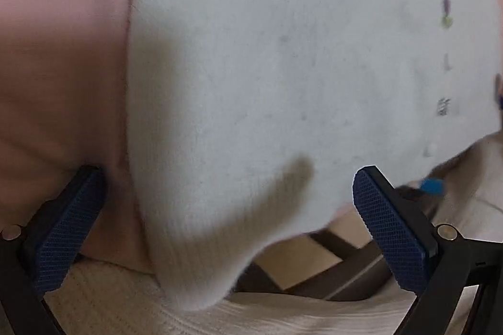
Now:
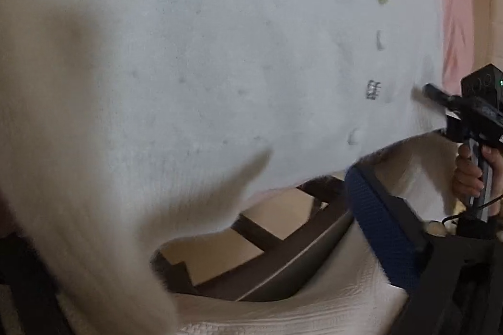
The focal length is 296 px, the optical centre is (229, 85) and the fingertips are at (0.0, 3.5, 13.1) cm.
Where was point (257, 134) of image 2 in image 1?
[357, 154]
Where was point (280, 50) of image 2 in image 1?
[372, 86]
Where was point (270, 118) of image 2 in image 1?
[367, 141]
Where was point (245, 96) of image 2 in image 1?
[349, 126]
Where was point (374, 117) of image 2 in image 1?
[445, 131]
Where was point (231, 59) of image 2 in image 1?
[338, 97]
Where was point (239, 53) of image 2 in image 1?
[344, 92]
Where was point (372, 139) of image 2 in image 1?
[443, 150]
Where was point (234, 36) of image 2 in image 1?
[340, 79]
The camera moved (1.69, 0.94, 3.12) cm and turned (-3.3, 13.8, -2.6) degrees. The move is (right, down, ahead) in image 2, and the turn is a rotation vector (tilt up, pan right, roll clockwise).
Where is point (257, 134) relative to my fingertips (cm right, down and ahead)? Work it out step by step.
Match in image 1: (357, 154)
Lens distortion: too large to triangulate
Depth by eye ≈ 12.7 cm
Right of the camera = (x - centre x) * depth / focal length = (257 - 229) * 12.7 / 296 = 1.2 cm
Down from the camera = (y - centre y) * depth / focal length = (134 - 85) * 12.7 / 296 = 2.1 cm
From the fingertips = (right, down, depth) - fingertips = (1.2, 2.1, 12.7) - (0.0, 3.5, 13.1) = (1.2, -1.4, -0.4) cm
If I closed now, would that point be between the fingertips? maybe
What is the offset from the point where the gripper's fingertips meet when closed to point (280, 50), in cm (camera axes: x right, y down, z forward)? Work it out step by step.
Match in image 1: (372, 86)
Lens distortion: large, but it has little effect on this depth
Without the rotation = (372, 86) rotated by (3.3, -13.8, 2.6) degrees = (292, 74)
Disparity in y = 74 - 50 = 24 px
Pixels from centre = 74 - 85 = -11 px
Depth = (focal length * move down - pixels from centre * move ahead) / disparity = (296 * 0.94 - (-11) * 3.12) / 24 = (278.24 - (-34.32)) / 24 = 312.56 / 24 = 13.0 cm
Right of the camera = (x - centre x) * depth / focal length = (280 - 229) * 13.0 / 296 = 2.2 cm
Down from the camera = (y - centre y) * depth / focal length = (50 - 85) * 13.0 / 296 = -1.5 cm
From the fingertips = (right, down, depth) - fingertips = (2.2, -1.5, 13.0) - (0.0, 3.5, 13.1) = (2.2, -5.0, -0.1) cm
If I closed now, would that point be between the fingertips? no
